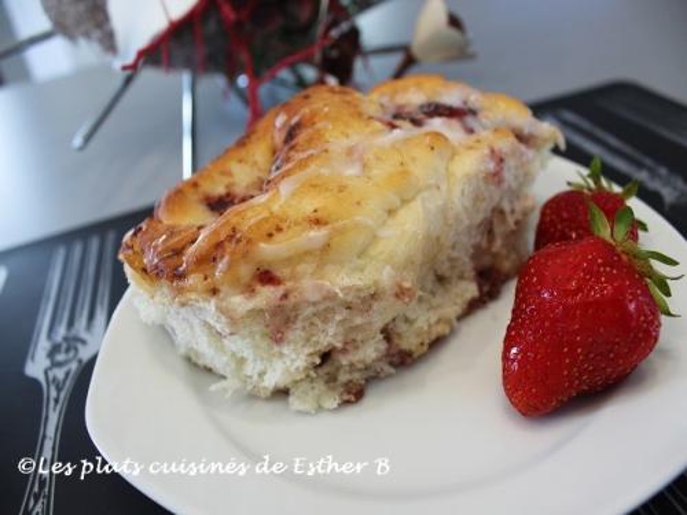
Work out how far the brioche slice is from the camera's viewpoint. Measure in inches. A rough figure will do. 8 inches
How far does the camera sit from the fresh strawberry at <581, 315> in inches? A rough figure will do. 8 inches
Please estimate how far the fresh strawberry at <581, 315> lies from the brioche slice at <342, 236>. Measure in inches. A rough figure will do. 2 inches
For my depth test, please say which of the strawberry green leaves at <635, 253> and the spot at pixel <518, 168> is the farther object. The spot at pixel <518, 168>
